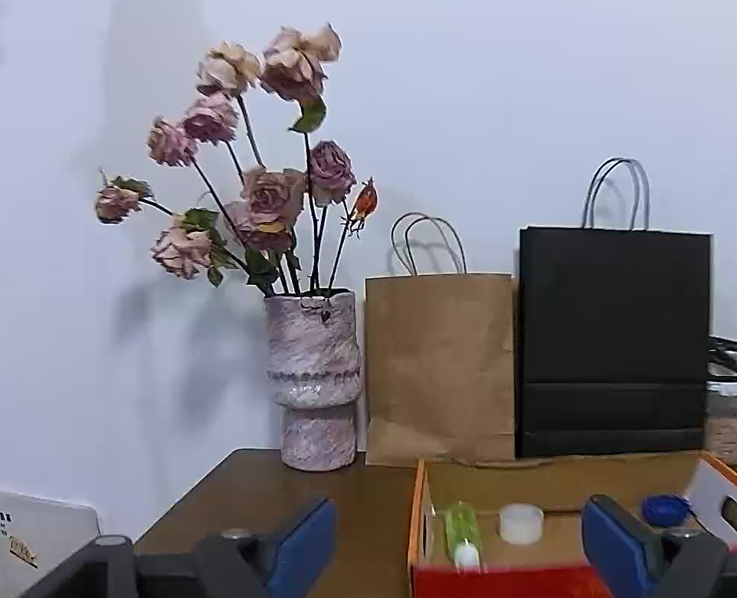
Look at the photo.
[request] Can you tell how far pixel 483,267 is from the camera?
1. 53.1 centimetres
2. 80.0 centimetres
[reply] 2
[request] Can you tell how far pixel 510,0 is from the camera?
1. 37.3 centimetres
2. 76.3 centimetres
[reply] 2
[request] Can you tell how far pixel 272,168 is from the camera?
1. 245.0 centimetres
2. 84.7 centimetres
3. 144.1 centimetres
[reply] 2
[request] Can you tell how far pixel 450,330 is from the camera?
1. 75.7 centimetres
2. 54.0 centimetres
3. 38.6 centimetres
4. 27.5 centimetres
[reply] 1
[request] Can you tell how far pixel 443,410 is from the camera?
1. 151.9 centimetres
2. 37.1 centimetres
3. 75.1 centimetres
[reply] 3
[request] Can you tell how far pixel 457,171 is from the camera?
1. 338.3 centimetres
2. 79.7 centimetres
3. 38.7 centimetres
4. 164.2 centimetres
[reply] 2
